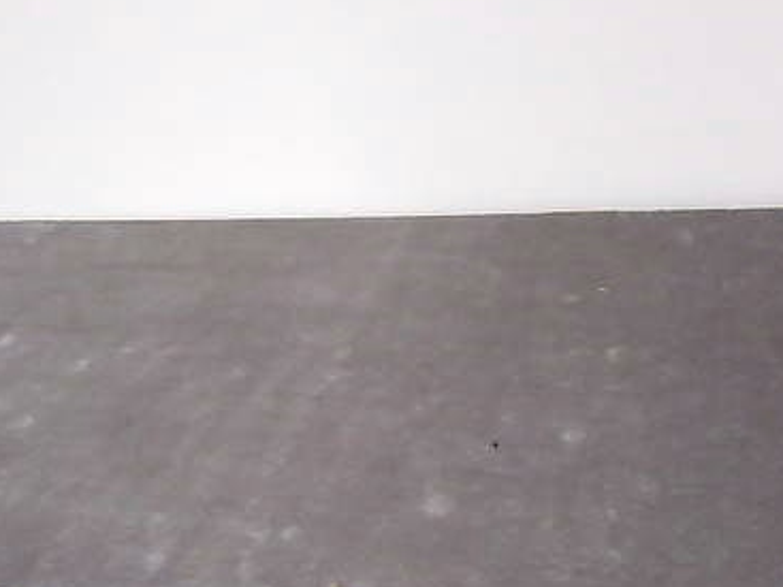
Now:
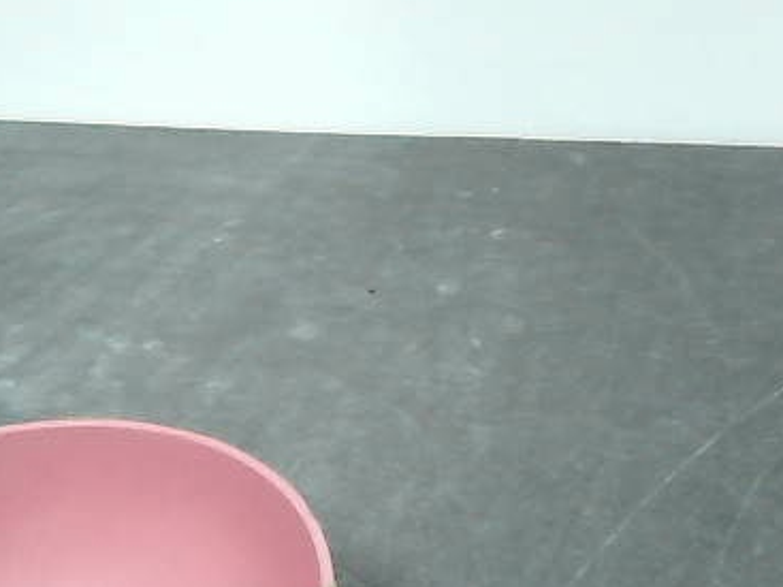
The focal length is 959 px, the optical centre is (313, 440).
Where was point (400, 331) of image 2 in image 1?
[533, 503]
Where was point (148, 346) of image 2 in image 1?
[287, 535]
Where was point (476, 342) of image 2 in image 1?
[613, 514]
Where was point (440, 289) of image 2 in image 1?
[565, 438]
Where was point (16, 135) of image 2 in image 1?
[111, 241]
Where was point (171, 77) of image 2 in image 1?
[258, 171]
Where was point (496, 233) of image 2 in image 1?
[612, 354]
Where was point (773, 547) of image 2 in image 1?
out of view
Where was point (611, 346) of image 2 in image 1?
[753, 516]
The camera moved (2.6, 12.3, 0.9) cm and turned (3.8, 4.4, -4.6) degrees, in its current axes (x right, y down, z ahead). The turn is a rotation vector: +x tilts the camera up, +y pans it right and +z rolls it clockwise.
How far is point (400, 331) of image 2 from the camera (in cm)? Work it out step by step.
Same point in image 1: (533, 503)
Lens distortion: small
Without the rotation = (533, 503) rotated by (-3.8, -4.4, 4.6) degrees = (450, 580)
Parallax in y = 580 - 331 = 249 px
Pixels from centre = 580 - 440 = 140 px
Depth = (focal length × move down - pixels from centre × move ahead) / parallax = (959 × 12.3 - 140 × 0.9) / 249 = (11795.7 - 126) / 249 = 11669.7 / 249 = 46.9 cm
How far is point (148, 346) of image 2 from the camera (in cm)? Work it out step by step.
Same point in image 1: (287, 535)
Lens distortion: small
Without the rotation = (287, 535) rotated by (-3.8, -4.4, 4.6) degrees = (202, 595)
Parallax in y = 595 - 346 = 249 px
Pixels from centre = 595 - 440 = 155 px
Depth = (focal length × move down - pixels from centre × move ahead) / parallax = (959 × 12.3 - 155 × 0.9) / 249 = (11795.7 - 139.5) / 249 = 11656.2 / 249 = 46.8 cm
